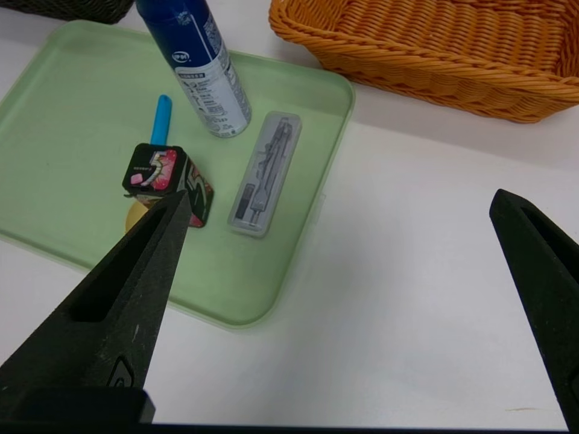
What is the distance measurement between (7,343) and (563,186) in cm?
51.0

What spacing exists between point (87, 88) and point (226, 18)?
18.0cm

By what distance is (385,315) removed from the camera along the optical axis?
314 millimetres

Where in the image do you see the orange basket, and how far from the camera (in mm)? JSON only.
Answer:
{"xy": [459, 79], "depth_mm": 315}

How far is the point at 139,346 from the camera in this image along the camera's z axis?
83 millimetres

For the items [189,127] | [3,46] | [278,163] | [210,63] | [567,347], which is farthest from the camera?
[3,46]

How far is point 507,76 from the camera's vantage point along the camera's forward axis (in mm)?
280

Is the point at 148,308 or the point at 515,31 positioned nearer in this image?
the point at 148,308

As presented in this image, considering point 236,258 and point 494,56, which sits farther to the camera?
point 494,56

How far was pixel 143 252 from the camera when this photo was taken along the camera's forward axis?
0.300 feet

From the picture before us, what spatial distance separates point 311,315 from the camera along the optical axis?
0.323 m

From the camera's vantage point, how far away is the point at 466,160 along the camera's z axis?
13.92 inches

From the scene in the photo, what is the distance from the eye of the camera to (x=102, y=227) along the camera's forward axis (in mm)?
382

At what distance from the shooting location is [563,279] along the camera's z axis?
0.077 meters

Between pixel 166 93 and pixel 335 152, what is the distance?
0.201 metres

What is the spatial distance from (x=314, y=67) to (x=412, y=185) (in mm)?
170

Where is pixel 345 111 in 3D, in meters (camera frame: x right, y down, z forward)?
(0.057, -0.106, 0.390)

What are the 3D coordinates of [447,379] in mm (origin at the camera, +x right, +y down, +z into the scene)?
(120, 123, 289)
